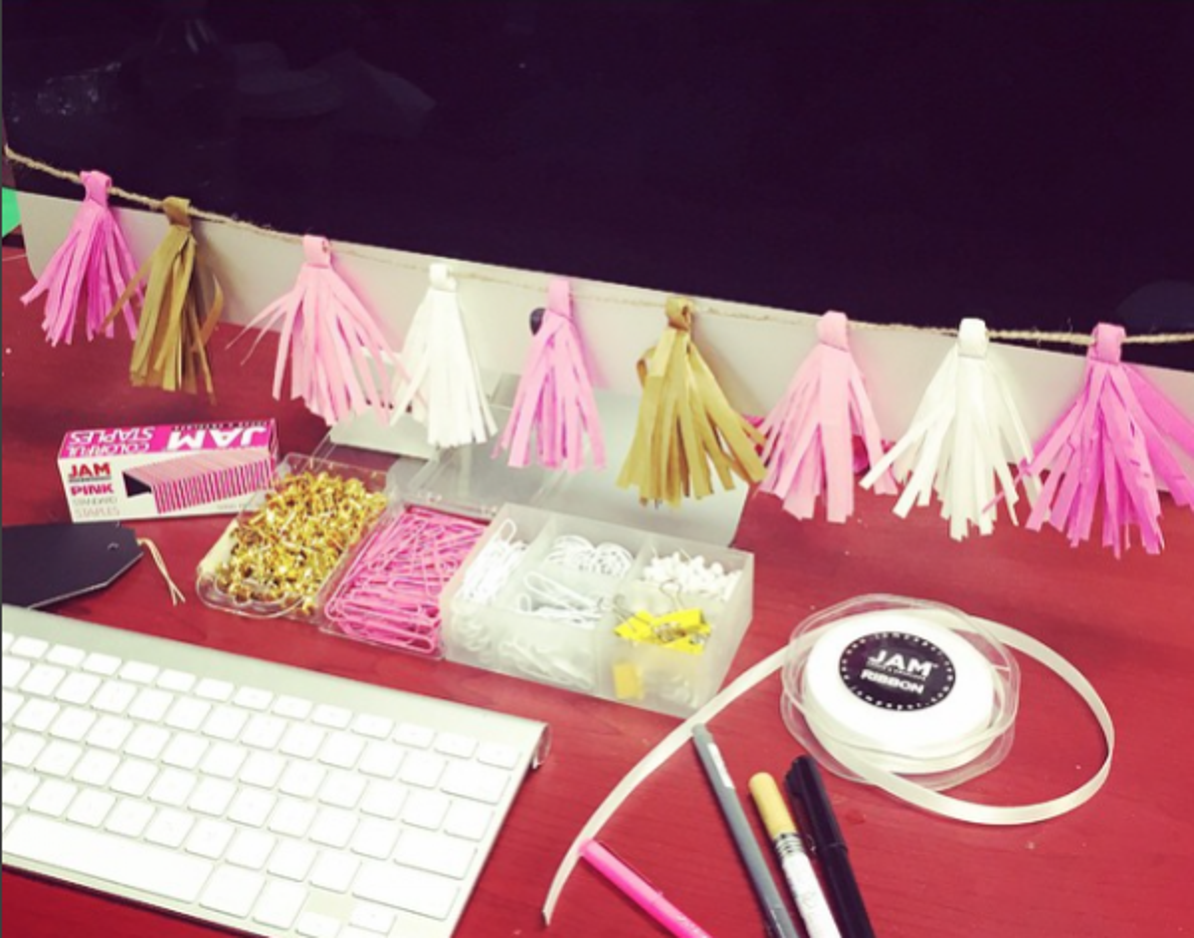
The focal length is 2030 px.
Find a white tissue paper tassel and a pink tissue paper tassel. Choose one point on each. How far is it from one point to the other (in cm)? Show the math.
White tissue paper tassel: at (962, 441), depth ≈ 81.7 cm
Pink tissue paper tassel: at (822, 429), depth ≈ 82.9 cm
Gap in the image plane ≈ 5.5 cm
Depth gap = 82.9 - 81.7 = 1.2 cm
Distance = √(gap in the image plane² + depth gap²) = √(5.5² + 1.2²) = 5.6 cm
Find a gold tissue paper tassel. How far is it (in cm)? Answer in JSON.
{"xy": [685, 423], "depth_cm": 84.5}
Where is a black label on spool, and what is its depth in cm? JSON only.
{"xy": [896, 672], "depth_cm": 84.4}
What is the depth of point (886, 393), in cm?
82.8
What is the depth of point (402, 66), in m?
0.813
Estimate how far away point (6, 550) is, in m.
0.933
